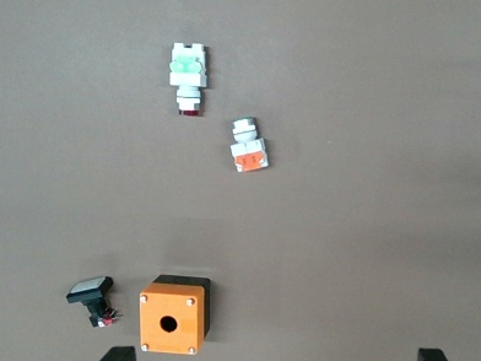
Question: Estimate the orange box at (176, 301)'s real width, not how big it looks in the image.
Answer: 3 inches

